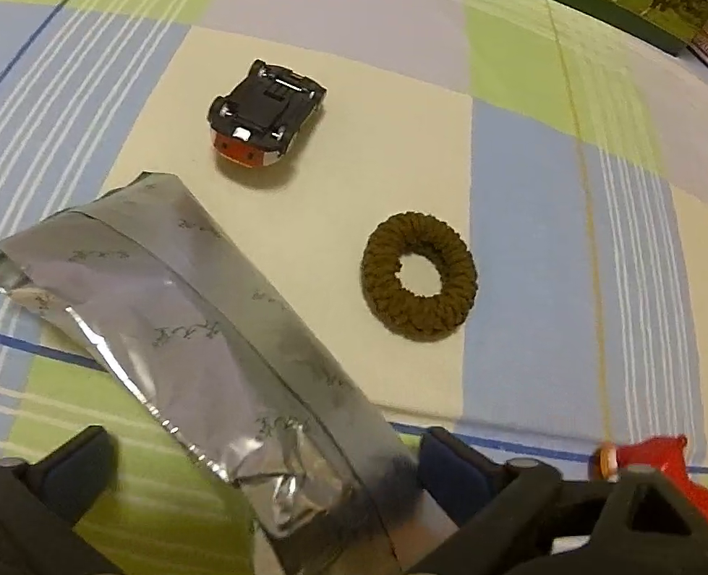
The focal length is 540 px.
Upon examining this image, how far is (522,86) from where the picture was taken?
0.934 feet

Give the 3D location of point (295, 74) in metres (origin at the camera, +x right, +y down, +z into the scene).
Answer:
(-0.022, -0.090, 0.215)

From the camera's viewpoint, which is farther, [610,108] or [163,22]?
[610,108]

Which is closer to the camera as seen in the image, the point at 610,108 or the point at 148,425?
the point at 148,425

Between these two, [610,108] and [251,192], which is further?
[610,108]

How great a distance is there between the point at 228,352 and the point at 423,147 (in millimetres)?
154

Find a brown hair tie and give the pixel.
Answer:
[417,288]

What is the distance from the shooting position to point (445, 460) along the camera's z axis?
122mm

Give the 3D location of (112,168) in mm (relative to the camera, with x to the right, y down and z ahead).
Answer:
(-90, -46, 187)

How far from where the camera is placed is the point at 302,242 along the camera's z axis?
197 mm

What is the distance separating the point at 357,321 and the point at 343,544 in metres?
0.09

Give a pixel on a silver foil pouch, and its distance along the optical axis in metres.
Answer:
(194, 335), 0.116 metres

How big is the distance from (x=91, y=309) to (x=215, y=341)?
0.03 meters

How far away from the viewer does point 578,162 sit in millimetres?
270

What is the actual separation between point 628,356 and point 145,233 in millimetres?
207

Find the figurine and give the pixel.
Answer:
(664, 464)

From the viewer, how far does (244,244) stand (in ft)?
0.62

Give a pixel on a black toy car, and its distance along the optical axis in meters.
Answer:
(270,114), 0.193 meters

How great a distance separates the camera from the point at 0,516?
6.3 centimetres

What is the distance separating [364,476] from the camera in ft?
0.40

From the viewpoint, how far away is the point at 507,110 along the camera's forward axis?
0.27 m
